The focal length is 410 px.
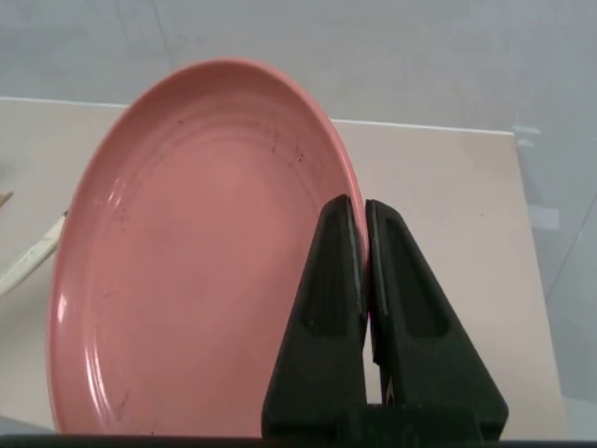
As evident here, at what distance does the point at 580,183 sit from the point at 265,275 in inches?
28.15

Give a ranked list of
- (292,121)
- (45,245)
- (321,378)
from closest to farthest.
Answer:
(321,378)
(292,121)
(45,245)

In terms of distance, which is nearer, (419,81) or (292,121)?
(292,121)

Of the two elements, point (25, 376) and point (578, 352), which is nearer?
point (25, 376)

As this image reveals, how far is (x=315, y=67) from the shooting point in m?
0.679

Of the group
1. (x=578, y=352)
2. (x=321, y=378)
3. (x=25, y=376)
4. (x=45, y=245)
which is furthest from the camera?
(x=578, y=352)

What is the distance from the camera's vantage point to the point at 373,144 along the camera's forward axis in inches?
26.47

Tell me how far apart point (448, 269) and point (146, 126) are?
40.4 cm

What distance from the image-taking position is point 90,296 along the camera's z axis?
19.7 cm

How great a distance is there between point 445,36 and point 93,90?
699 millimetres

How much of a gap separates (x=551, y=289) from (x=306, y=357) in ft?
3.026

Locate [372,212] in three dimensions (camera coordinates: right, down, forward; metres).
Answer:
(0.020, -0.003, 0.109)

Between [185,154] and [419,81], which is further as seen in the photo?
[419,81]

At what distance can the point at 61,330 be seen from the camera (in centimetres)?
19.2

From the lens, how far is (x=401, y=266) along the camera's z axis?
93 millimetres

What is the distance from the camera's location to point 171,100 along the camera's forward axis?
0.175 metres

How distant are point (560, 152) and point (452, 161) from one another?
0.620 feet

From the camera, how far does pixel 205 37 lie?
2.328 feet

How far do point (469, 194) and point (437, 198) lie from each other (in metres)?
0.047

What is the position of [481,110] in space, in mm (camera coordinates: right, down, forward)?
(297, -184, 633)

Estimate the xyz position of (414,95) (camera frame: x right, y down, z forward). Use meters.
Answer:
(0.192, -0.212, 0.654)

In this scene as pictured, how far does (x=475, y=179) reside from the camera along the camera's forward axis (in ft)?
1.939

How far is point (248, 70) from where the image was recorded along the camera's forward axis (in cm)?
15.3
